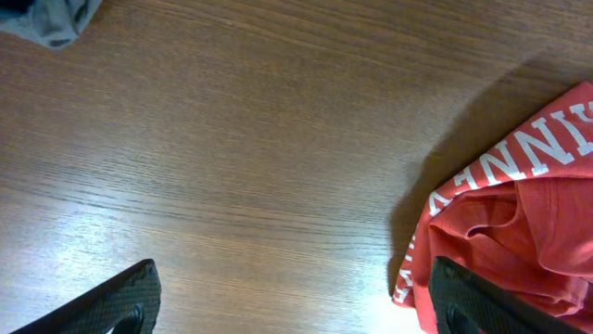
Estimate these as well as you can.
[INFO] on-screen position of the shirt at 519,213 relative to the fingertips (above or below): above
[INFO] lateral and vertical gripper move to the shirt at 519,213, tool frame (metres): right: 0.17, down: 0.06
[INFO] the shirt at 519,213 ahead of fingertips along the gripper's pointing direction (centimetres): 12
